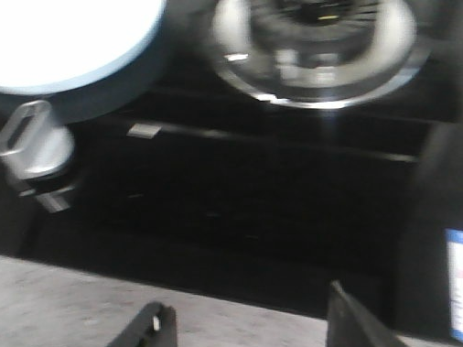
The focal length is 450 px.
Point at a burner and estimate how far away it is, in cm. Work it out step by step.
Pixel: (305, 54)
Edge pixels: (211, 54), (427, 54)
Apparent size = 427 - 211 = 216 px
Actual size: about 16.6 cm
Depth = focal length * actual size / apparent size = 450 * 16.6 / 216 = 34.6 cm
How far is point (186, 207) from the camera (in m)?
0.29
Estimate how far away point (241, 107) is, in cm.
33.4
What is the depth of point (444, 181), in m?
0.29
